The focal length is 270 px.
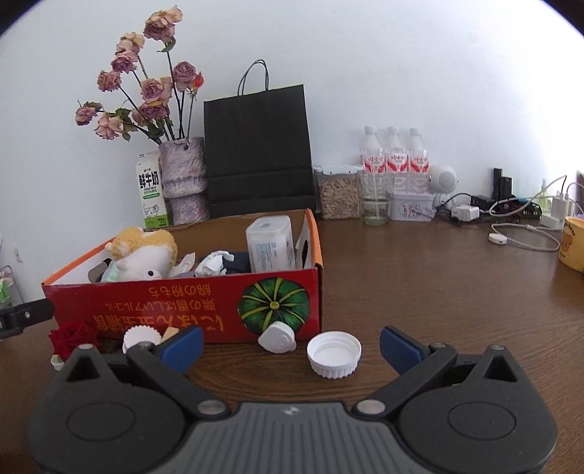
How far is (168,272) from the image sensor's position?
1.107 ft

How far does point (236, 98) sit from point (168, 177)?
255 mm

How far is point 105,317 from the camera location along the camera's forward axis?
22.5cm

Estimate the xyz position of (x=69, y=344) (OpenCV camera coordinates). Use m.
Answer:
(-0.211, 0.077, 0.184)

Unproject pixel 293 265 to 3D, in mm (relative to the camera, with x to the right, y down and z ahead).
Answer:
(1, 2, 310)

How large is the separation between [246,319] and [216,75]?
2.305 ft

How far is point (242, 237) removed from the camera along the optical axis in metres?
0.42

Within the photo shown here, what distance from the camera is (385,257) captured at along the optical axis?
39.0 cm

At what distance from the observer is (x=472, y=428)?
4.0cm

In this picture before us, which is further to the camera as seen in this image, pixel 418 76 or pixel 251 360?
pixel 418 76

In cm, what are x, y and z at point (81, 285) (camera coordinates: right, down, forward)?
(-21.1, 2.2, 21.1)

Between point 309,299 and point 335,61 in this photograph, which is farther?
point 335,61

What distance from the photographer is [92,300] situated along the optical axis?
0.713ft

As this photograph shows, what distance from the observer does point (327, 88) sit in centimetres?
59.5

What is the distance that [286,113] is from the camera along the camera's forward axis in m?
0.54

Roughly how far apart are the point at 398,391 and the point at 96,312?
11.08 inches

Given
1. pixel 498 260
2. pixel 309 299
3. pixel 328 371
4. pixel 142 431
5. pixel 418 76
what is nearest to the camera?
pixel 142 431

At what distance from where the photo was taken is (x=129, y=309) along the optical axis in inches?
8.66

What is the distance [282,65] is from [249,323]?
2.222ft

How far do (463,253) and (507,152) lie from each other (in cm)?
54.4

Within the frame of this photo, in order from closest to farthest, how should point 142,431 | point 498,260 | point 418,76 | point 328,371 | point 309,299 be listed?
point 142,431
point 328,371
point 309,299
point 498,260
point 418,76

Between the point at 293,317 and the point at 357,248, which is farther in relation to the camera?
the point at 357,248

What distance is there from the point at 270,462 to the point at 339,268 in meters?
0.34
